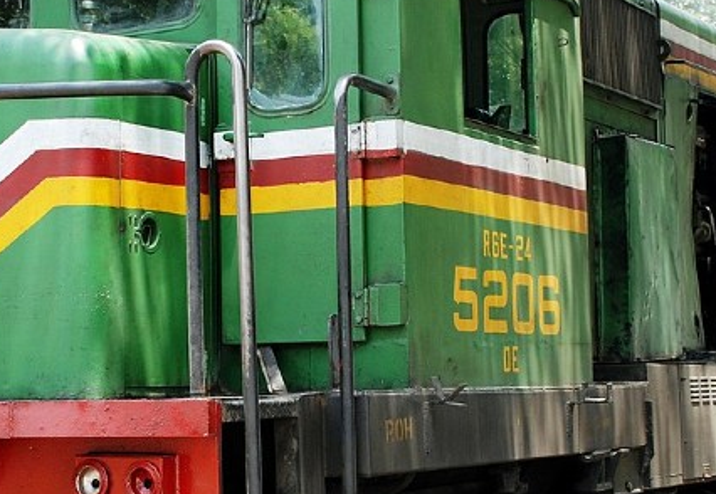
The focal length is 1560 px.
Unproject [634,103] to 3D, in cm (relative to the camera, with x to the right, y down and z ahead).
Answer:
(125, -65, 724)

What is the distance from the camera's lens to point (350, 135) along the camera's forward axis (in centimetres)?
478

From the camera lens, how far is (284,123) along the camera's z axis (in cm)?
483

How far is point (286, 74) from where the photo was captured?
486 cm

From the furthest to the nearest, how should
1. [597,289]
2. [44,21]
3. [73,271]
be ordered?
[597,289] > [44,21] > [73,271]

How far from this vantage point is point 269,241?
482cm

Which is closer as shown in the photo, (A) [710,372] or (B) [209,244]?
(B) [209,244]

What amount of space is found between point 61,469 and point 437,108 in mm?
1683

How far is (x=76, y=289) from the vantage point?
429cm

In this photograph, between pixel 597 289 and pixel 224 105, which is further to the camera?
pixel 597 289

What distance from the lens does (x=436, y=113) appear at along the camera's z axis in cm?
498

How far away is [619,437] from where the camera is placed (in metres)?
6.02

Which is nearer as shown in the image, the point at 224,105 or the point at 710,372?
the point at 224,105

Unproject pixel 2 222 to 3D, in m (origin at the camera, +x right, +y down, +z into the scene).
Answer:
(-1.00, -0.07, 4.33)

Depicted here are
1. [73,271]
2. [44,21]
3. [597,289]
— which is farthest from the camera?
[597,289]

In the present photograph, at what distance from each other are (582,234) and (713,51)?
108 inches

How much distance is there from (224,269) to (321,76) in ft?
2.18

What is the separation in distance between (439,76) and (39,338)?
5.15 feet

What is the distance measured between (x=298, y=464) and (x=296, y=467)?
0.03 feet

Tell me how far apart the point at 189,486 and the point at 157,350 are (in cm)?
59

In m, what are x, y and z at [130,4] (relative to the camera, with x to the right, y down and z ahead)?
(-0.74, -0.79, 5.08)

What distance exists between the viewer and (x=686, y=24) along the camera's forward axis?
805 cm

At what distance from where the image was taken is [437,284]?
194 inches
